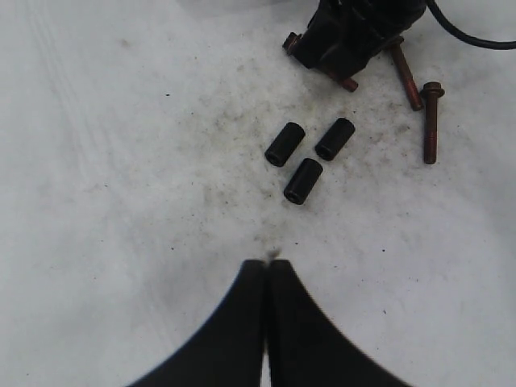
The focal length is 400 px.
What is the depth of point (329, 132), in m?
0.320
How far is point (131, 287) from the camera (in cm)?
26.6
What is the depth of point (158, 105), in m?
0.306
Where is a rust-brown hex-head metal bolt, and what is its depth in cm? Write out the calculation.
Pixel: (432, 92)
Opposite edges: (432, 82), (432, 164)
Size in the image = 164 − 82 = 82 px
Actual size ≈ 7.3 cm
Distance = focal length × actual size ÷ size in the image = 400 × 7.3 ÷ 82 = 35.6 cm
